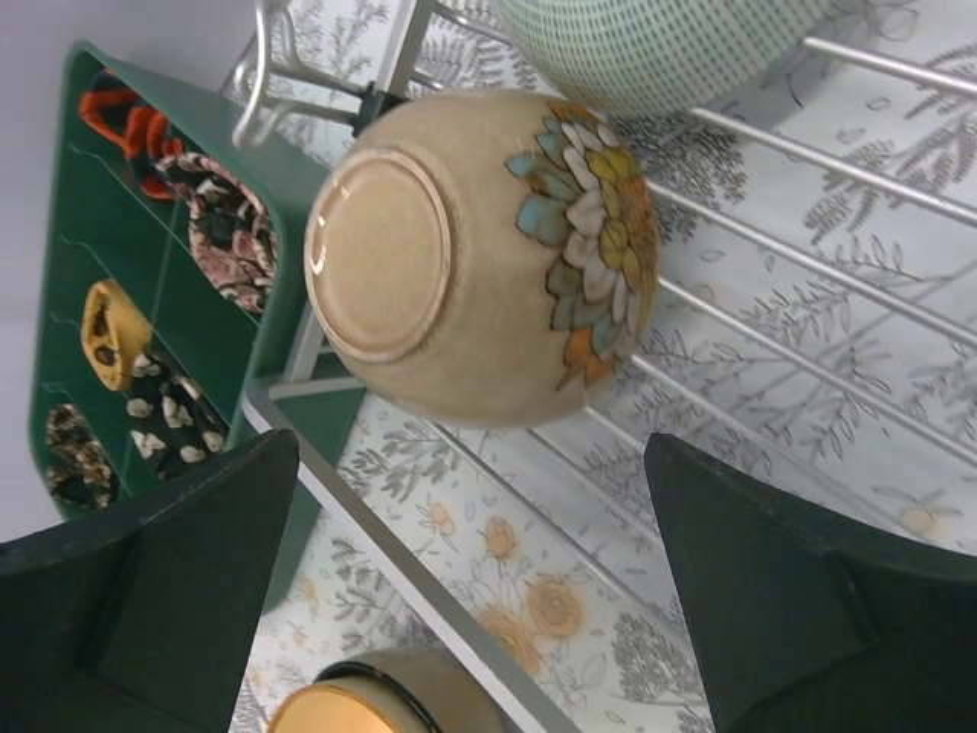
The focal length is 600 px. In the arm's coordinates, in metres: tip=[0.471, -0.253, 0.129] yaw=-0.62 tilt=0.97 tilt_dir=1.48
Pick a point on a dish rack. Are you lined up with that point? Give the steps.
Dish rack: at (507, 683)
Going straight down, the gripper lands at: (549, 423)
Offset right in the image: about 0.001 m
Offset up in the image: about -0.072 m
Image right, in the arm's axes = (cos(yaw), sin(yaw)) = (cos(-0.62), sin(-0.62)) = (0.814, -0.581)
Image up, in the arm's axes = (-sin(yaw), cos(yaw)) = (0.581, 0.814)
Move = offset right * image right + offset up * image up = 0.001 * (0.814, -0.581) + (-0.072) * (0.581, 0.814) = (-0.041, -0.059) m
Goal = tip + move = (0.471, -0.253) + (-0.041, -0.059) = (0.430, -0.312) m
Length of the move = sqrt((-0.041)^2 + (-0.059)^2) = 0.072 m
Lined up (within 0.02 m)? 0.072 >= 0.02, so no
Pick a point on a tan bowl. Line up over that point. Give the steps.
Tan bowl: at (483, 229)
Going straight down, the gripper lands at: (549, 423)
Offset right in the image: about 0.002 m
Offset up in the image: about 0.053 m
Image right, in the arm's axes = (cos(yaw), sin(yaw)) = (cos(-0.62), sin(-0.62)) = (0.814, -0.581)
Image up, in the arm's axes = (-sin(yaw), cos(yaw)) = (0.581, 0.814)
Move = offset right * image right + offset up * image up = 0.002 * (0.814, -0.581) + 0.053 * (0.581, 0.814) = (0.032, 0.042) m
Goal = tip + move = (0.471, -0.253) + (0.032, 0.042) = (0.503, -0.211) m
Length of the move = sqrt(0.032^2 + 0.042^2) = 0.053 m
Lined up to begin with (within 0.02 m)? 0.053 >= 0.02, so no
